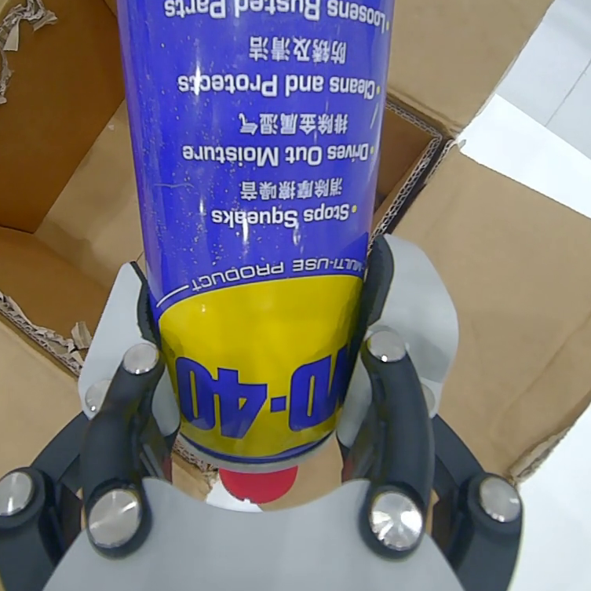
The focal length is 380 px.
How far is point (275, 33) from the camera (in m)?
0.067
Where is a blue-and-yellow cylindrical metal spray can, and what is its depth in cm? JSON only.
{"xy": [258, 67], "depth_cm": 6.8}
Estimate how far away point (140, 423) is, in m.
0.076
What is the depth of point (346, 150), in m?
0.080
